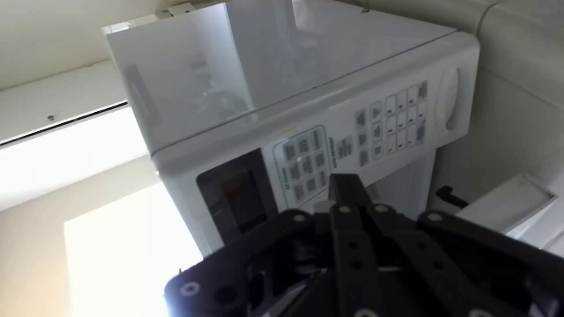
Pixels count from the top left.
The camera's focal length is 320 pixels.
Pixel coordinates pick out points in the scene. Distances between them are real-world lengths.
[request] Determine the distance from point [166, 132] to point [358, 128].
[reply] 14.6 cm
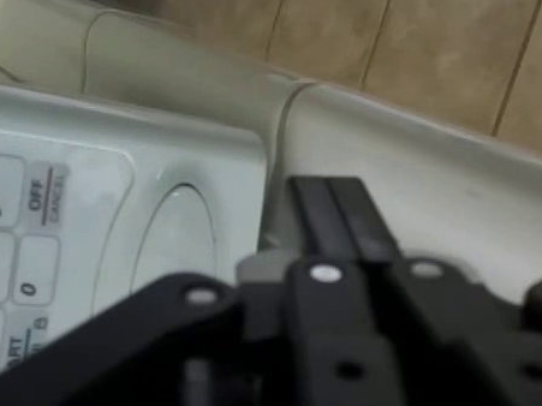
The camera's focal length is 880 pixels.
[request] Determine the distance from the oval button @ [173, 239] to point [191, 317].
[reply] 12.7 cm
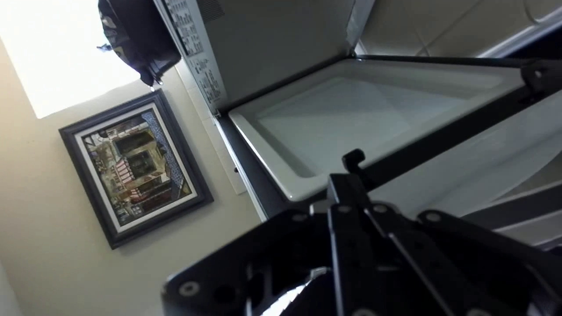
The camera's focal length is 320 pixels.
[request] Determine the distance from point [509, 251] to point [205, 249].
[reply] 165.6 cm
